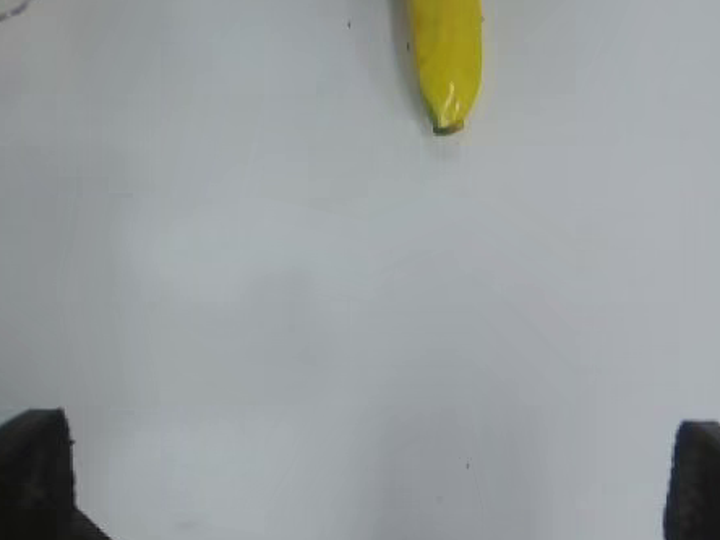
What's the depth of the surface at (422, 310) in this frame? about 0.356 metres
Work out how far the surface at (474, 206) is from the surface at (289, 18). about 0.122 metres
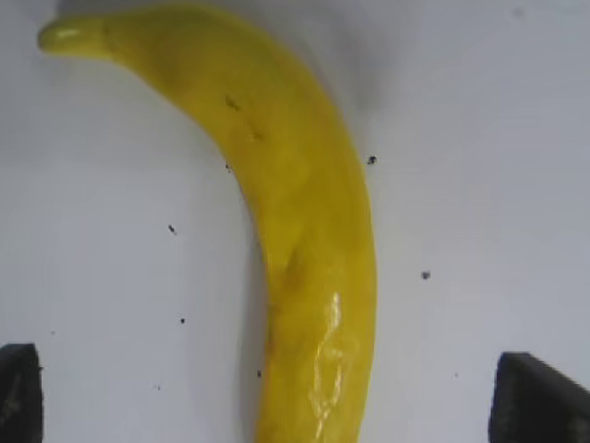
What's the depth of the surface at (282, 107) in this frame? about 0.170 metres
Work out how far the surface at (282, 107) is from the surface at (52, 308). about 0.096 metres
